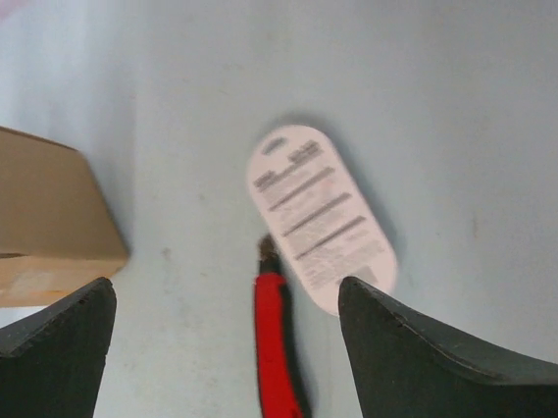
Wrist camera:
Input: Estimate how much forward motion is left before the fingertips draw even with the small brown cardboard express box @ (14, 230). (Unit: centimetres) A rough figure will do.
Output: Still 16 centimetres.
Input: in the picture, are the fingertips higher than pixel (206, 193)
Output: No.
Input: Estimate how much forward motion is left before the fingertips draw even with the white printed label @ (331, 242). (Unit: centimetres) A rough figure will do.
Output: Still 13 centimetres.
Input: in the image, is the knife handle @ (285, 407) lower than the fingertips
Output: Yes.
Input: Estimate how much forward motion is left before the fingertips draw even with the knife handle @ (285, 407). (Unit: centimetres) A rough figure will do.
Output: Still 2 centimetres.
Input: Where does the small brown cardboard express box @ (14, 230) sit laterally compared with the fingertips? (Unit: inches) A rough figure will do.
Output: Close to 7 inches left.
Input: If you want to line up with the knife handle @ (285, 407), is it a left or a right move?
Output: Looks like right.
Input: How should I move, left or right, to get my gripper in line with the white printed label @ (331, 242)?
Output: Right.
